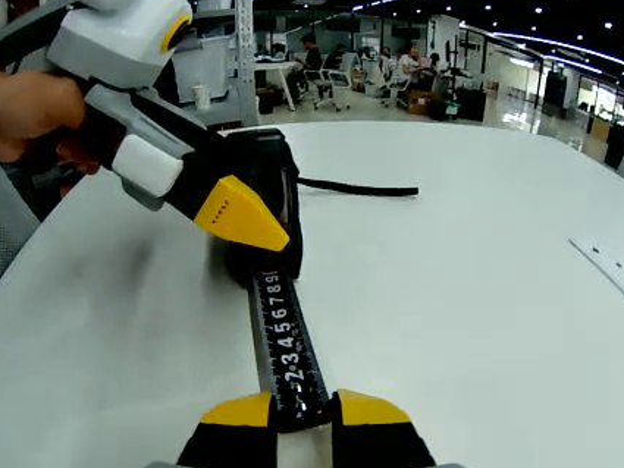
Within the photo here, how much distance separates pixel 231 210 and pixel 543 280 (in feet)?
0.770

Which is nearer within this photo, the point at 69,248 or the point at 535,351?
the point at 535,351

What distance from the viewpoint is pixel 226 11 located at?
65.00 inches

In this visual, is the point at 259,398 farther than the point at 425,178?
No

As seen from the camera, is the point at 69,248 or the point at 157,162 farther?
the point at 69,248

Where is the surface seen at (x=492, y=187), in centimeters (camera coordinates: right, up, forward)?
(22.6, 6.1, 34.0)

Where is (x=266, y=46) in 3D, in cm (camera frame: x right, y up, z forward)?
(-83.1, 349.7, 497.6)

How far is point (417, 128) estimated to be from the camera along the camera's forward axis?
55.6 cm

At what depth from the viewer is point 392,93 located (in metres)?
4.594

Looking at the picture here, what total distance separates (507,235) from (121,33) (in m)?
0.325

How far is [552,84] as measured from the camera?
4.014 meters

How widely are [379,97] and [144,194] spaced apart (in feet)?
17.618

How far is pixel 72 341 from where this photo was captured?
0.147m

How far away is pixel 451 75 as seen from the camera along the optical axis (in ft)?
13.845

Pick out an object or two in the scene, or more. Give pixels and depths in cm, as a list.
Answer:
- black tape measure case (270,200): 17.6 cm

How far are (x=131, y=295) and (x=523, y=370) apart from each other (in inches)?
9.93

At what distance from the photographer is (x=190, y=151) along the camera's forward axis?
0.479ft

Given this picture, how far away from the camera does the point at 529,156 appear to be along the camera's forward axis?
48.0cm
